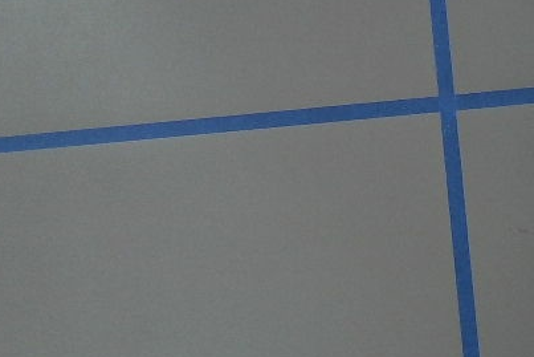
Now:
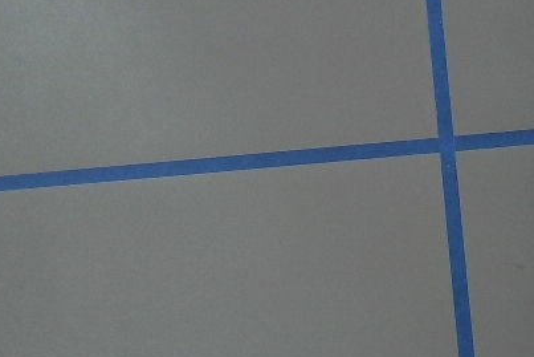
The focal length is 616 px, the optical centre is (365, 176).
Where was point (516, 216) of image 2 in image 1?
[520, 179]
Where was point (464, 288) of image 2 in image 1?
[465, 254]
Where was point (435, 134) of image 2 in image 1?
[435, 93]
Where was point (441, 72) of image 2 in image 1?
[441, 27]
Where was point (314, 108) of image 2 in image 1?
[307, 65]
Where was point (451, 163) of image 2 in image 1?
[451, 123]
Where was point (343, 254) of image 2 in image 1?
[339, 219]
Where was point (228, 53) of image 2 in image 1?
[215, 8]
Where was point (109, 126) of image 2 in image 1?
[90, 86]
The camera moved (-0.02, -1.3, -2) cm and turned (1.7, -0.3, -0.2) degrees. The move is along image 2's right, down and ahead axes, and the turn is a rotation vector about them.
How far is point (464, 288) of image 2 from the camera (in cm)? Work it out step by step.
In image 1: (465, 254)
Lens distortion: small
With the camera's turn undone = (465, 254) rotated by (-1.7, 0.3, 0.2) degrees = (468, 273)
Shift in y = 273 - 288 = -15 px
Pixels from centre = 273 - 176 = 97 px
Depth = (focal length * move down - pixels from centre * move ahead) / shift = (616 * (-1.3) - 97 * (-2)) / (-15) = (-800.8 - (-194)) / (-15) = -606.8 / (-15) = 40.5 cm
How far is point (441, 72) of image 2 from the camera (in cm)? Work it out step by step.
In image 1: (441, 27)
Lens distortion: small
With the camera's turn undone = (441, 27) rotated by (-1.7, 0.3, 0.2) degrees = (444, 46)
Shift in y = 46 - 72 = -26 px
Pixels from centre = 46 - 176 = -130 px
Depth = (focal length * move down - pixels from centre * move ahead) / shift = (616 * (-1.3) - (-130) * (-2)) / (-26) = (-800.8 - 260) / (-26) = -1060.8 / (-26) = 40.8 cm
